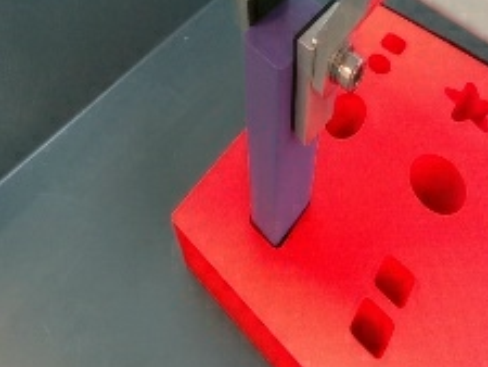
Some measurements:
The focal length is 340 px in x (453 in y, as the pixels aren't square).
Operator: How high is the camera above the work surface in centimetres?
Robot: Roughly 22.3 cm
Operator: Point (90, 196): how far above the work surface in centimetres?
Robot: Roughly 0.0 cm
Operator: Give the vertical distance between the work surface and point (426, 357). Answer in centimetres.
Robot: Roughly 4.9 cm
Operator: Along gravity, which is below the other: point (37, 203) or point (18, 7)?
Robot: Point (37, 203)
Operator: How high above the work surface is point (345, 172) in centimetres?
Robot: Roughly 4.9 cm
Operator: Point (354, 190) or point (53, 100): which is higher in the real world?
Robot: Point (354, 190)
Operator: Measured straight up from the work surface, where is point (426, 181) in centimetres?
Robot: Roughly 3.0 cm
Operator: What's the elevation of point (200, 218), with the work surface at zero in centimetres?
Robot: Roughly 4.9 cm
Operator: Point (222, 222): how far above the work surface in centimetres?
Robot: Roughly 4.9 cm
